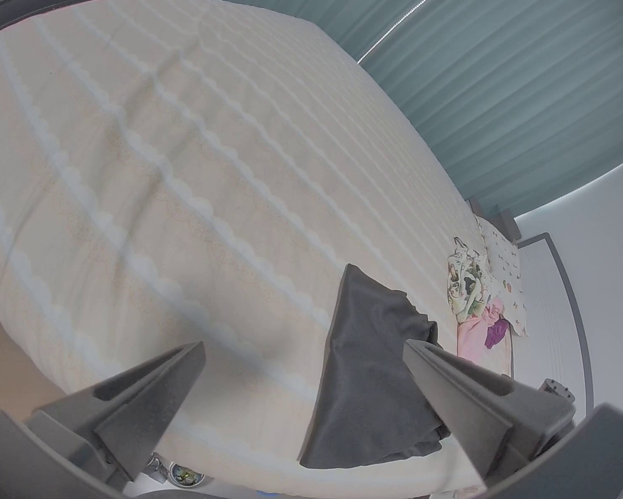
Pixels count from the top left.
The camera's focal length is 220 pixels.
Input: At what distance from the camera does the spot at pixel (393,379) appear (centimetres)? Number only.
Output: 24.7
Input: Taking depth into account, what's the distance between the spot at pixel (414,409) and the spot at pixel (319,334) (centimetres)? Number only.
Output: 19.4
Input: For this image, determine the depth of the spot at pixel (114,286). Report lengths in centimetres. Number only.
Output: 12.3
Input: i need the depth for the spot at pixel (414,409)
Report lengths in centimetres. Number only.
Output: 25.1
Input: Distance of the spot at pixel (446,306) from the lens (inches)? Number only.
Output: 18.4
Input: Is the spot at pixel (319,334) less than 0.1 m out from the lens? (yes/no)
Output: no
